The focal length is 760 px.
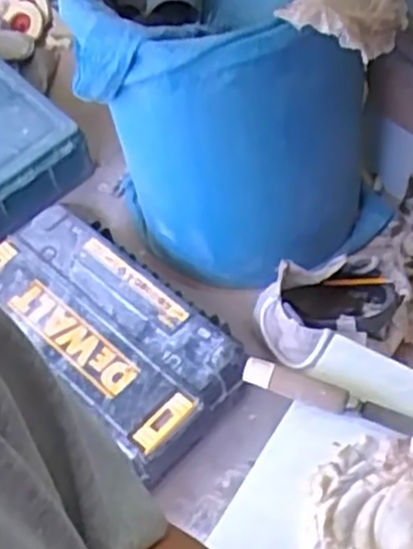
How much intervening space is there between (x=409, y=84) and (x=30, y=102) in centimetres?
67.9

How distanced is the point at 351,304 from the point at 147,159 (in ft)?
1.216

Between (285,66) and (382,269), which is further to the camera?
(382,269)

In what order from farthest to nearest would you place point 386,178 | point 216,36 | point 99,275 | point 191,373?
point 386,178
point 99,275
point 191,373
point 216,36

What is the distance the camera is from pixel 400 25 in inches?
35.21

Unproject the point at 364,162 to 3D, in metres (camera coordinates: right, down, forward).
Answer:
(0.261, -0.184, 1.250)

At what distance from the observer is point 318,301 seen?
1172 mm

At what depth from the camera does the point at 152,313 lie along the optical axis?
110.3cm

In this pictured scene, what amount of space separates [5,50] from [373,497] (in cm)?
128.9

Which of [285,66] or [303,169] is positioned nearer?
[285,66]

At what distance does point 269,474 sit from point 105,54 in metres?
0.496

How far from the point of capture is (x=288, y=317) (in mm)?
1017

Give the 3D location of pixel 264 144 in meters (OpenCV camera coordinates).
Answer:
(0.077, -0.169, 1.001)

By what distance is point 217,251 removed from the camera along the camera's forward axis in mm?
1166

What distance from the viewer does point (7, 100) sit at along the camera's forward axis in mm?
1406

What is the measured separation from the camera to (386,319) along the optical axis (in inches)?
41.56

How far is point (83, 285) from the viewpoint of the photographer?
3.771ft

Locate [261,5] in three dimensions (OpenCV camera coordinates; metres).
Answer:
(0.076, -0.361, 1.043)

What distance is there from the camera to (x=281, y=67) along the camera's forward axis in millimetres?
884

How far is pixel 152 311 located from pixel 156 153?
0.226 m

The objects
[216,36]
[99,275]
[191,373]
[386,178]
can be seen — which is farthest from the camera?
[386,178]

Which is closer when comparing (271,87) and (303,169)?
(271,87)

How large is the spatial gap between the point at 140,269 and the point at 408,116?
46.3 cm
